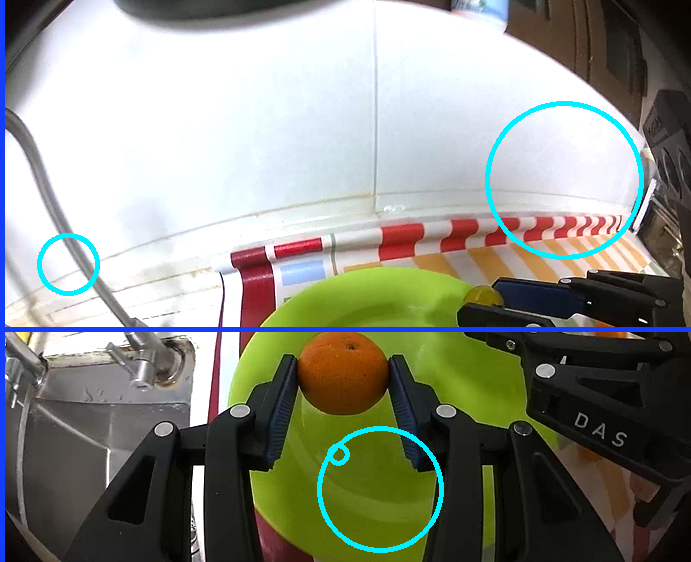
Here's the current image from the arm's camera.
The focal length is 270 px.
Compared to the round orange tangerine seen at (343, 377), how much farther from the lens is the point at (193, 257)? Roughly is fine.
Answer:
about 12 centimetres
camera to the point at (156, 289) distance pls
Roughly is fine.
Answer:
about 23 centimetres
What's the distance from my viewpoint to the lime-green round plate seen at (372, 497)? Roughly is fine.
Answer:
about 11 centimetres
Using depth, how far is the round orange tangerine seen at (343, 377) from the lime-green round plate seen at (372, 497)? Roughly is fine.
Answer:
about 8 centimetres
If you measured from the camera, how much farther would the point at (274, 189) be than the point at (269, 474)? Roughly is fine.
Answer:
about 9 centimetres
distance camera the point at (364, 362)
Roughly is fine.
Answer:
about 10 centimetres
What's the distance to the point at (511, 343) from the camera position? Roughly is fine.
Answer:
about 10 centimetres
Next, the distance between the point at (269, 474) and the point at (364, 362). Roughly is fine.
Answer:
about 9 centimetres
